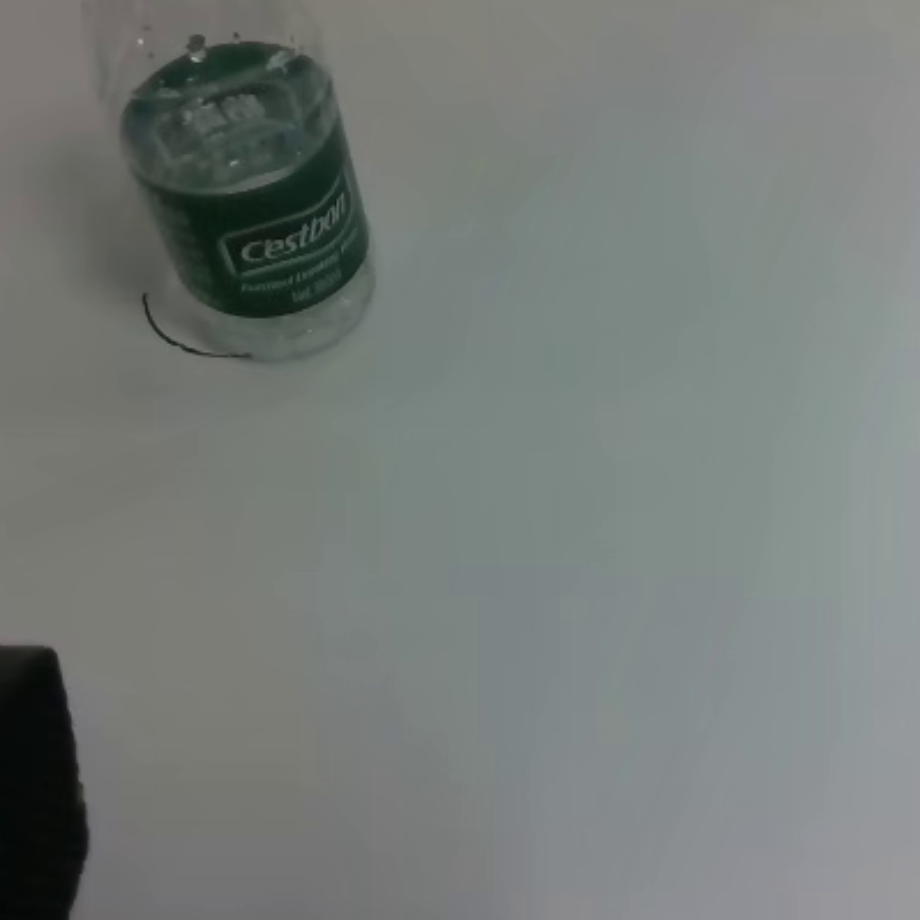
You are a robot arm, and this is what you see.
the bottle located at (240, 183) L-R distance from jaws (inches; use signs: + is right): -4
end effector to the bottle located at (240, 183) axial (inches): 11
